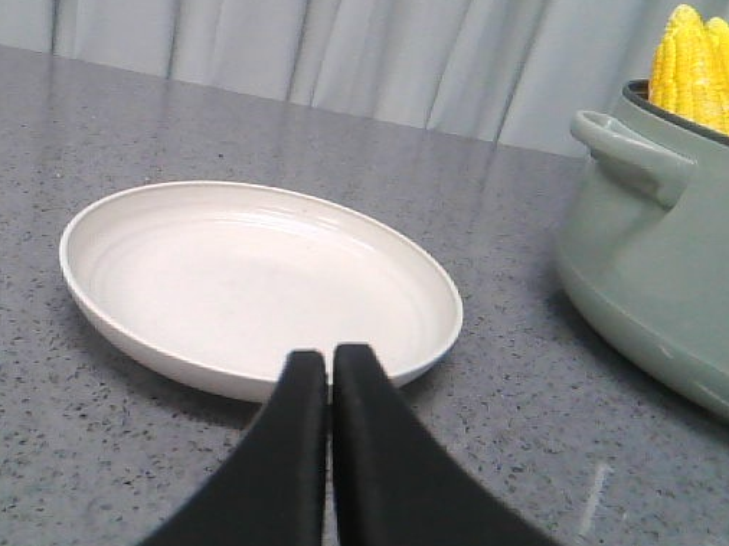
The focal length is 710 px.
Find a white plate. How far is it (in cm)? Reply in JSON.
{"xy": [257, 277], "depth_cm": 37.9}
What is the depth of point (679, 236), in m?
0.338
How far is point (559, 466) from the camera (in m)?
0.303
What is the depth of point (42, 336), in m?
0.311
